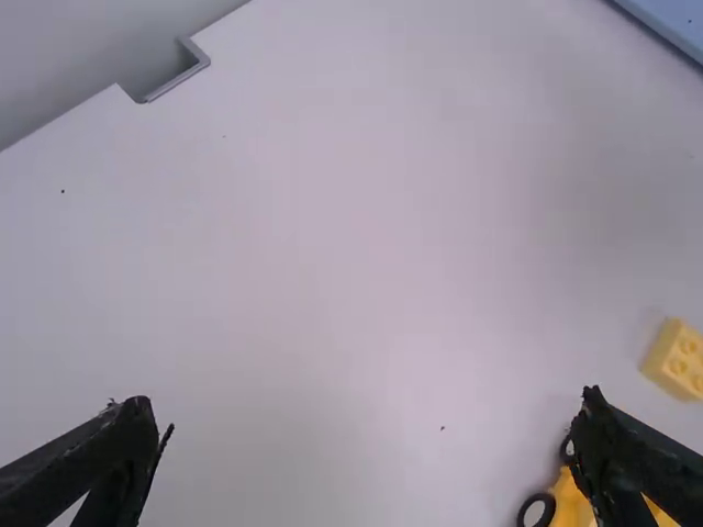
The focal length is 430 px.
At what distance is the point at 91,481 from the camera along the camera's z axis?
73 mm

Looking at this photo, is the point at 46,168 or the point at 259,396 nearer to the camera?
the point at 259,396

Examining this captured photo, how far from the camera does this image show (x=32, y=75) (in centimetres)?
29.4

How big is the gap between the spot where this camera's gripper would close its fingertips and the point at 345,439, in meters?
0.174

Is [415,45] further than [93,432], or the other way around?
[415,45]

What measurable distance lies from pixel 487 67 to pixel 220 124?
0.220 meters

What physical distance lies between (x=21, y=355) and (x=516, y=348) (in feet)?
1.004

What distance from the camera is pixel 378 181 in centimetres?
31.1

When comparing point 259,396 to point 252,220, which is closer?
point 259,396

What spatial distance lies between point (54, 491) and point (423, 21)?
398 millimetres

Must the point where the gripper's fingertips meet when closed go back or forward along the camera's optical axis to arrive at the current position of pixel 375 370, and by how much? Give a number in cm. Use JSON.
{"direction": "forward", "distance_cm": 17.4}

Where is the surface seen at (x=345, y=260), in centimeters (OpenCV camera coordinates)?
(-1.0, -0.5, 29.0)

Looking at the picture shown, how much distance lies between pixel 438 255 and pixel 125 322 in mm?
207

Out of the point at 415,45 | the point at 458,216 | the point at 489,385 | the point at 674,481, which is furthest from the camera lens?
the point at 415,45

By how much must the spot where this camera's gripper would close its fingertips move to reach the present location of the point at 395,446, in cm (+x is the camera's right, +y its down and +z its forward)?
(2.0, 7.3, 16.1)

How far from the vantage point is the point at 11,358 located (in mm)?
252

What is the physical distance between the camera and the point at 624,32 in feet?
1.245

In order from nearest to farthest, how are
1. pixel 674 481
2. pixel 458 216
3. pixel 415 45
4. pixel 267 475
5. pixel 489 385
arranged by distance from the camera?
pixel 674 481 < pixel 267 475 < pixel 489 385 < pixel 458 216 < pixel 415 45

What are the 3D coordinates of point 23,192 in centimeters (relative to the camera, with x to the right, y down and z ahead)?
(-22.6, -5.0, 28.5)

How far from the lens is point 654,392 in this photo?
0.922 feet

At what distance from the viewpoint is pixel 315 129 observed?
0.320m

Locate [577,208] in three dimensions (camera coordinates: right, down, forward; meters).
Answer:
(0.162, -0.045, 0.319)

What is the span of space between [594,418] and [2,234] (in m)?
0.340

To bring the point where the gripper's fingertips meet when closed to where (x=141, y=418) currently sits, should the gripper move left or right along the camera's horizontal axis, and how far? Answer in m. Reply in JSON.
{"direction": "left", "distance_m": 0.046}

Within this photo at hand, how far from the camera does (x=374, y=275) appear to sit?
0.946ft

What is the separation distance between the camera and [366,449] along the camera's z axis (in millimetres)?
254

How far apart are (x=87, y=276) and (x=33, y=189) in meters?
0.076
